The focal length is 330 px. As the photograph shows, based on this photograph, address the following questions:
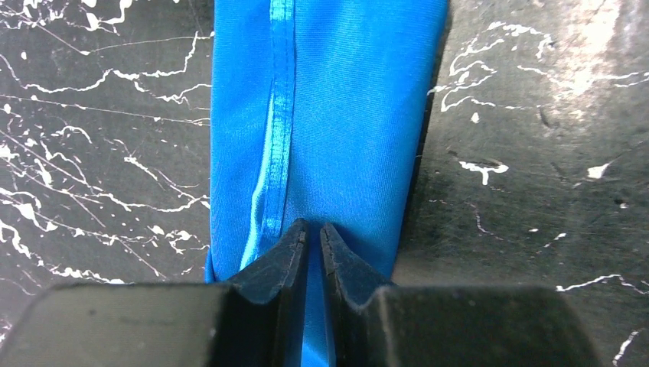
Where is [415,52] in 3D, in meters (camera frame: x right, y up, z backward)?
(0.035, 0.048, -0.117)

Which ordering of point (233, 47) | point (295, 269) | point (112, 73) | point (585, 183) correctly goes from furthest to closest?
1. point (112, 73)
2. point (233, 47)
3. point (585, 183)
4. point (295, 269)

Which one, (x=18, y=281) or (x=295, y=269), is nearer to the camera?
(x=295, y=269)

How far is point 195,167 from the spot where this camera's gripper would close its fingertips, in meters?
0.077

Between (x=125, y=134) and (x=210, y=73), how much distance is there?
7.4cm

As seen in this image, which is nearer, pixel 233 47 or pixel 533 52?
pixel 533 52

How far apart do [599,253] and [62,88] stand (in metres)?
0.291

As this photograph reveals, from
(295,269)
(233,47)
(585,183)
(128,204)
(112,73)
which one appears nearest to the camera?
(295,269)

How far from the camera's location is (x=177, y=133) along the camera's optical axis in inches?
7.05

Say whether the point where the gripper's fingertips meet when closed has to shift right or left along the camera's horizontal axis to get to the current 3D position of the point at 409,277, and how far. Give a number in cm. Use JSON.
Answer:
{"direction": "right", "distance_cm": 4.3}

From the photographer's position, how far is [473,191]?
128 mm

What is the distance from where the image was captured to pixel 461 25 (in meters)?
0.116

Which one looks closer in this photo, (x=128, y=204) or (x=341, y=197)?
(x=341, y=197)

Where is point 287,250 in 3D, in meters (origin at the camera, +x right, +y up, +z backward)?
(-0.010, -0.020, -0.105)

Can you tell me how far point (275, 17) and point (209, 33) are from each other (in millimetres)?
43

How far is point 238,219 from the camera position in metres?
0.155

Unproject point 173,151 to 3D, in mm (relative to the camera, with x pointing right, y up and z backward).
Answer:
(-81, 20, -184)

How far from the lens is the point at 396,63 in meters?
0.120

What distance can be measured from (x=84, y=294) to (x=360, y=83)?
113mm

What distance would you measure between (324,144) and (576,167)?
0.295 ft

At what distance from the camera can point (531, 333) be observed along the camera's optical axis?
0.100ft

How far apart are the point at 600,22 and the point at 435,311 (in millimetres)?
121

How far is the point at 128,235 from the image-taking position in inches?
8.56

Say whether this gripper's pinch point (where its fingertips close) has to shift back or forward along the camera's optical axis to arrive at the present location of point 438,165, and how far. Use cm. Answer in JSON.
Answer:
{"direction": "back", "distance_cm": 1.9}

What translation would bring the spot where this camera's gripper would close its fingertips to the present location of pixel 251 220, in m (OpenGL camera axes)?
(-0.029, 0.002, -0.004)

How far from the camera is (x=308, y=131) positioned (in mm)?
137

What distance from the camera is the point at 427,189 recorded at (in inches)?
5.29
